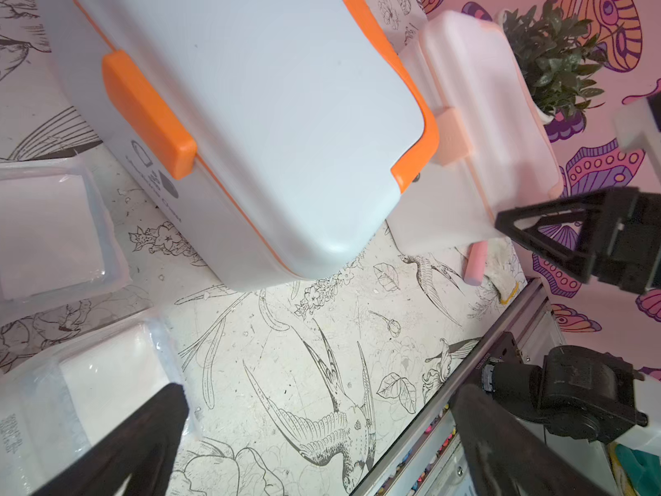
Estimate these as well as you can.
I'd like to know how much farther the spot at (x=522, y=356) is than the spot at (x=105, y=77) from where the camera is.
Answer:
around 39 centimeters
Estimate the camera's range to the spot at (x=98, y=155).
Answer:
around 21 centimeters
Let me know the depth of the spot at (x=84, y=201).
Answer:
around 20 centimeters
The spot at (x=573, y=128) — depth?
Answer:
around 51 centimeters
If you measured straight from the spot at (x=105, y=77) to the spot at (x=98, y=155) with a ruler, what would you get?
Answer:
around 13 centimeters
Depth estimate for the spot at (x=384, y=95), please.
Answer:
around 17 centimeters
